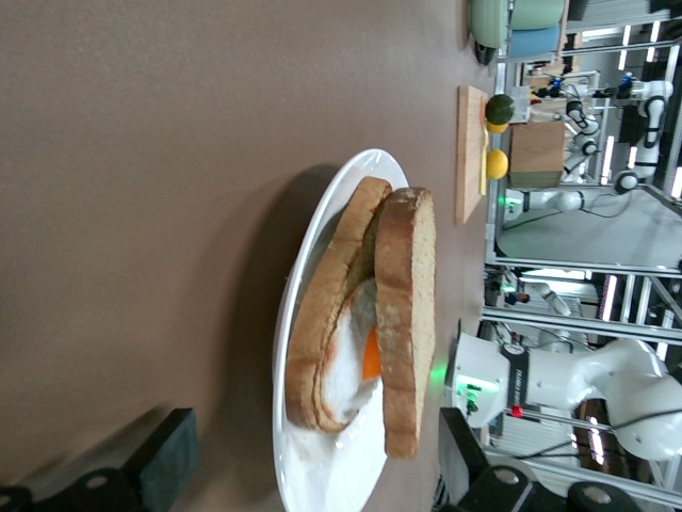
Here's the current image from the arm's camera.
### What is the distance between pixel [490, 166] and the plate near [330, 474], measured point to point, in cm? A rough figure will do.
About 100 cm, straight-line.

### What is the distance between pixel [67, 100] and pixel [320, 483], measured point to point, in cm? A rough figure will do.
About 21 cm, straight-line.

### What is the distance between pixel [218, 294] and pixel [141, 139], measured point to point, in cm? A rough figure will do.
About 7 cm, straight-line.

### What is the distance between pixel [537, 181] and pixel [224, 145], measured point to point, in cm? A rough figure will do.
About 296 cm, straight-line.

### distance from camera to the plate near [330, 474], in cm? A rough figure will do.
I'd say 24 cm.

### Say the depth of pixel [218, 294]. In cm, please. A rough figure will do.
Pixel [218, 294] sits about 17 cm away.

